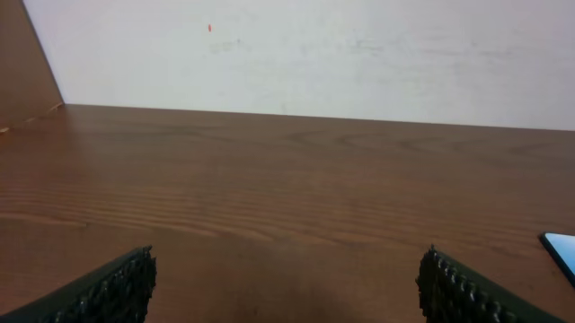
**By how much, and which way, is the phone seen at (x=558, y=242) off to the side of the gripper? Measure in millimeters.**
296 right

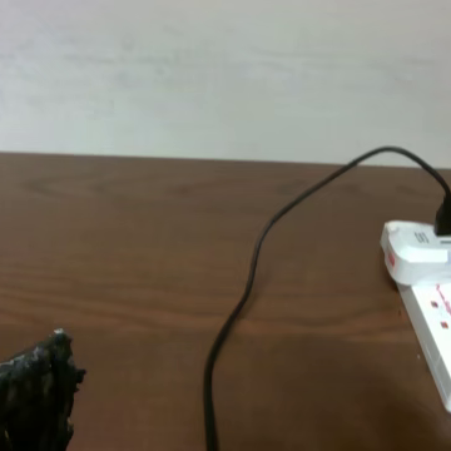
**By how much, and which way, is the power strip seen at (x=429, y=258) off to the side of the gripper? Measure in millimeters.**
125 right

